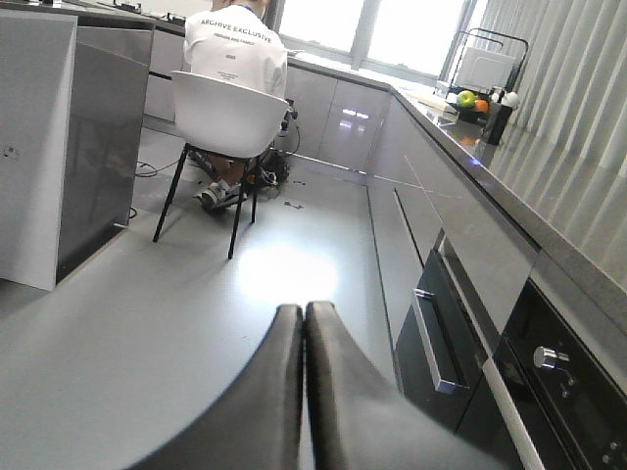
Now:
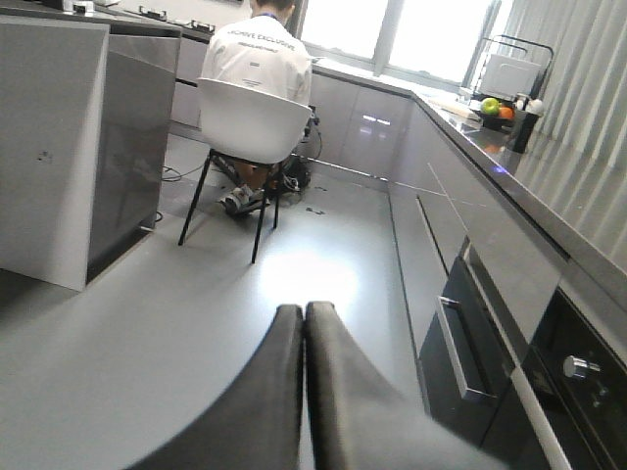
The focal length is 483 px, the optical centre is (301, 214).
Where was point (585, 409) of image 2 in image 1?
[554, 400]
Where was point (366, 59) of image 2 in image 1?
[345, 52]
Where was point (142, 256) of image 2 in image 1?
[116, 253]
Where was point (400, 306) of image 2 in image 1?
[378, 299]
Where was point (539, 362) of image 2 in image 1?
[510, 353]
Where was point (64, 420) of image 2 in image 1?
[34, 422]
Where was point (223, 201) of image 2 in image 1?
[200, 196]
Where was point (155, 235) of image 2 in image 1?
[129, 232]
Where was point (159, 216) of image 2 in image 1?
[133, 213]
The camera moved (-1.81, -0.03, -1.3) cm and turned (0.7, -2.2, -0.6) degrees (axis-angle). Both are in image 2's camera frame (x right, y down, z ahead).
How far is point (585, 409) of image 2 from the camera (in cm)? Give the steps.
In image 1: (554, 400)
Lens distortion: small
With the camera's turn undone = (554, 400) rotated by (-0.7, 2.2, 0.6) degrees = (577, 414)
Shift in x = 577 − 585 = -8 px, too small to triangulate
Depth by eye ≈ 69.0 cm
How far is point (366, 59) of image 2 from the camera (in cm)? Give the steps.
In image 1: (345, 52)
Lens distortion: small
With the camera's turn undone = (345, 52) rotated by (-0.7, 2.2, 0.6) degrees = (365, 58)
Shift in x = 365 − 366 = -1 px, too small to triangulate
Depth by eye ≈ 470.1 cm
